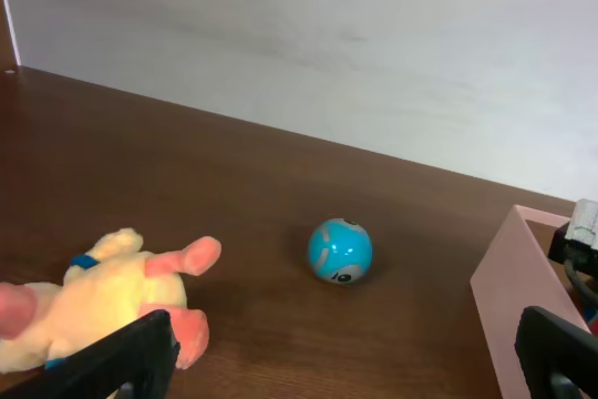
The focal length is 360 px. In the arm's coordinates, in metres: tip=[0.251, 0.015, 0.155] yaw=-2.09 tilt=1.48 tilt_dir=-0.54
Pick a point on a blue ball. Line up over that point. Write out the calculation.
Blue ball: pixel (340, 253)
Where the gripper would land: below the picture
Error right in the picture ≈ 0.022 m
Error up in the picture ≈ 0.176 m
Picture right, in the arm's axes = (cos(yaw), sin(yaw)) = (cos(-2.09), sin(-2.09)) = (-0.496, -0.868)
Picture up, in the arm's axes = (-sin(yaw), cos(yaw)) = (0.868, -0.496)
Move = error right × picture right + error up × picture up = 0.022 × (-0.496, -0.868) + 0.176 × (0.868, -0.496) = (0.142, -0.106) m
Goal = tip + move = (0.251, 0.015) + (0.142, -0.106) = (0.393, -0.091) m
Distance to move = √(0.142² + (-0.106)²) = 0.177 m
Already lined up (within 0.02 m)? 0.177 ≥ 0.02, so no
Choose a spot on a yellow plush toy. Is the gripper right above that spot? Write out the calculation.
Yellow plush toy: pixel (54, 317)
Where the gripper would land: below the picture
Error right in the picture ≈ -0.151 m
Error up in the picture ≈ 0.083 m
Picture right, in the arm's axes = (cos(yaw), sin(yaw)) = (cos(-2.09), sin(-2.09)) = (-0.496, -0.868)
Picture up, in the arm's axes = (-sin(yaw), cos(yaw)) = (0.868, -0.496)
Move = error right × picture right + error up × picture up = -0.151 × (-0.496, -0.868) + 0.083 × (0.868, -0.496) = (0.147, 0.090) m
Goal = tip + move = (0.251, 0.015) + (0.147, 0.090) = (0.398, 0.105) m
Distance to move = √(0.147² + 0.090²) = 0.172 m
Lined up (within 0.02 m)? 0.172 ≥ 0.02, so no
